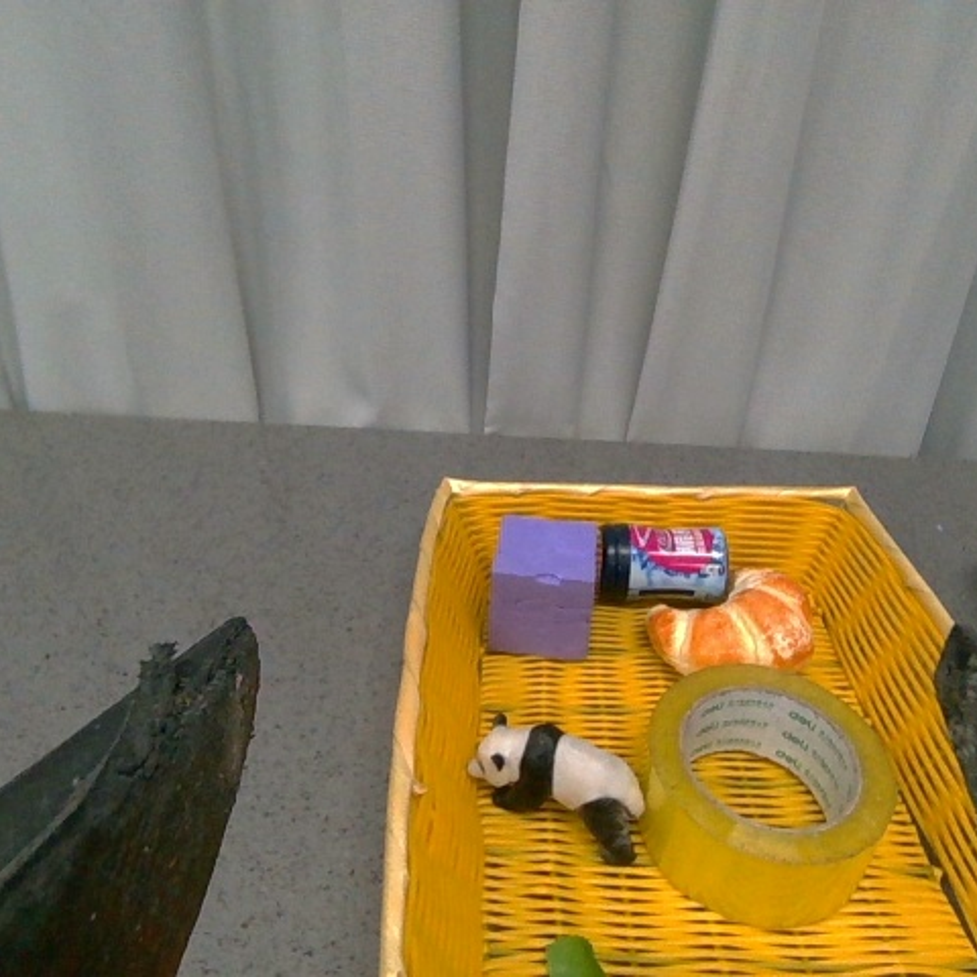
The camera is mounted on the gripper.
1. Jaw opening for the tape?
102 millimeters
2. What's the z-distance of the tape from the camera?
327 millimeters
